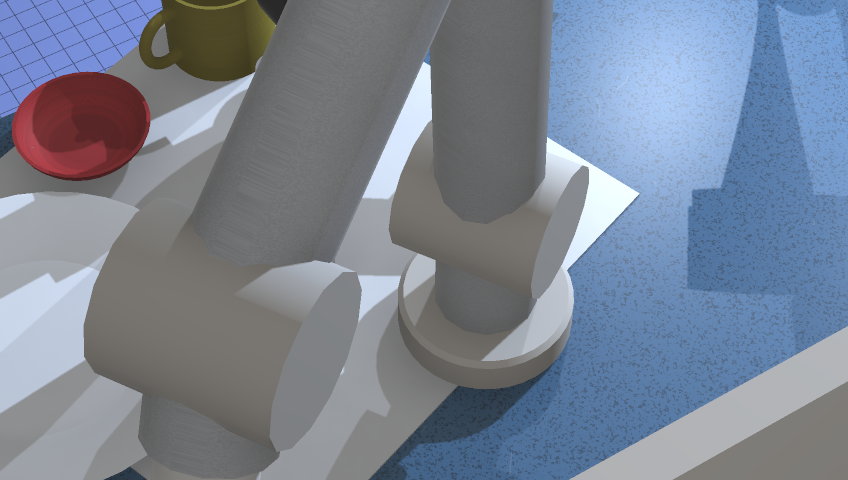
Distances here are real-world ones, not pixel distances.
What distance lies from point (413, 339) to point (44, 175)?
1.113 ft

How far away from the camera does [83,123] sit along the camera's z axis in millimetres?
1563

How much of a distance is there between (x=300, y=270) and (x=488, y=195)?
0.328 metres

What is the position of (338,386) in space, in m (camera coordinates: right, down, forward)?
(-0.062, 0.106, 1.420)

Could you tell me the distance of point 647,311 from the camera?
1.462 meters

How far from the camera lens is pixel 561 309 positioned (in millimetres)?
1418

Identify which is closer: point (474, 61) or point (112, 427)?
point (474, 61)

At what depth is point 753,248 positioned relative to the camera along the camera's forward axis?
1.497m

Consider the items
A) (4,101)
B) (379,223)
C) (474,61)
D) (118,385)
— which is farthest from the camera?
(4,101)

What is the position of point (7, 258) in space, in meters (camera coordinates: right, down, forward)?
(-0.315, 0.014, 1.481)

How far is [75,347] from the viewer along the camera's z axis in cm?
143.5

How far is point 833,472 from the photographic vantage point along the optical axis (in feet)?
2.674

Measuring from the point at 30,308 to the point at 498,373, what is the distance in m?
0.354

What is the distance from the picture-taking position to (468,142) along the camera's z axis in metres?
1.227

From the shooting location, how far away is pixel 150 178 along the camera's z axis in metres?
1.535

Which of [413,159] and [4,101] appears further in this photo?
[4,101]

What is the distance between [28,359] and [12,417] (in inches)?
1.96
